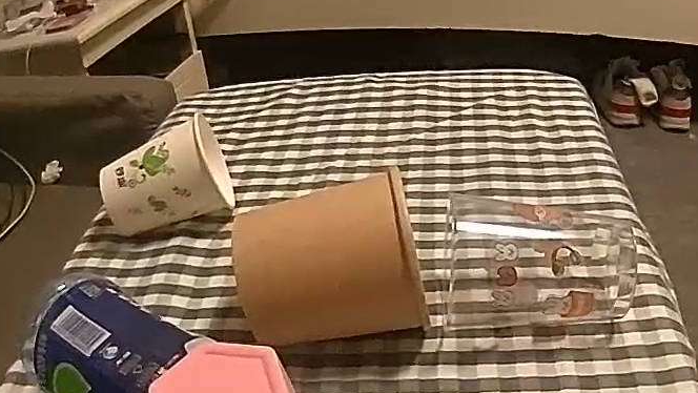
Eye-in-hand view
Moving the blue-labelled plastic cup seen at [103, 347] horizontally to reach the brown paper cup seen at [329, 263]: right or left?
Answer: Right
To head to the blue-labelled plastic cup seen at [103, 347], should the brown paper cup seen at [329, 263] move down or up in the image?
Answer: Down
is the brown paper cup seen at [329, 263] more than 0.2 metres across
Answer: No
